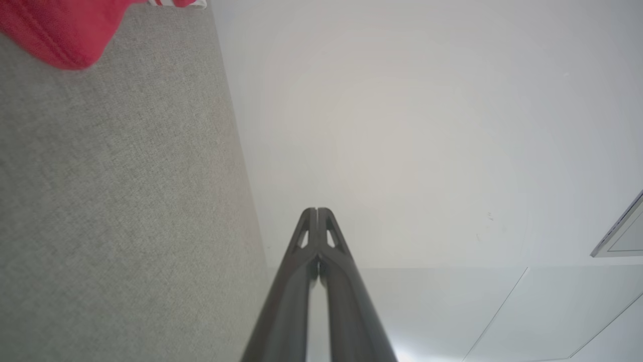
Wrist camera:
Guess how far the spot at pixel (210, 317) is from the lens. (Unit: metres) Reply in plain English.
The estimated depth of the spot at pixel (210, 317) from the camera is 0.266 m.
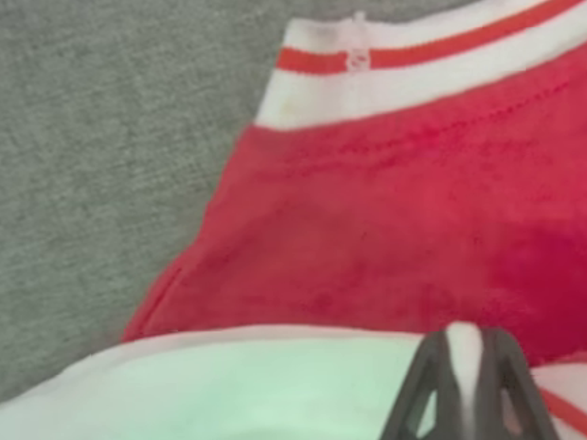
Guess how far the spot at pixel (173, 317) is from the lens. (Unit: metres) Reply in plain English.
The estimated depth of the spot at pixel (173, 317) from the camera is 0.141 m.
